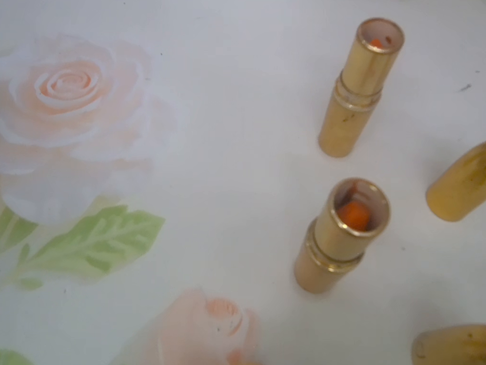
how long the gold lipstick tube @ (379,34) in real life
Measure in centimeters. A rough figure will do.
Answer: 6
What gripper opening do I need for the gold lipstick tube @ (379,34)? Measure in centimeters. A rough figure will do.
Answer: 2
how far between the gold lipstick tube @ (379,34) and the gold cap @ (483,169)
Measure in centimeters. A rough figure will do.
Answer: 6
